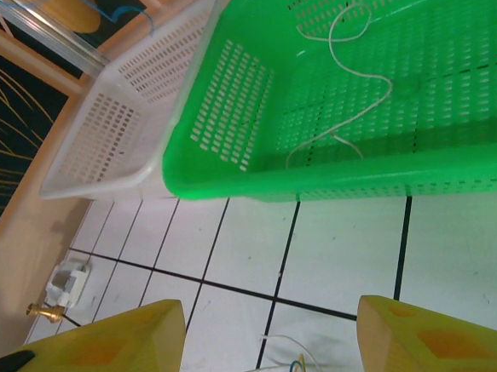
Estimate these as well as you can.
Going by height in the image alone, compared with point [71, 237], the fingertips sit lower.
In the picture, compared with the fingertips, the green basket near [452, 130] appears higher.
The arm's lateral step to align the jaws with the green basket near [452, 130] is 13 centimetres right.
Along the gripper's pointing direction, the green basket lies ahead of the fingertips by 17 centimetres.
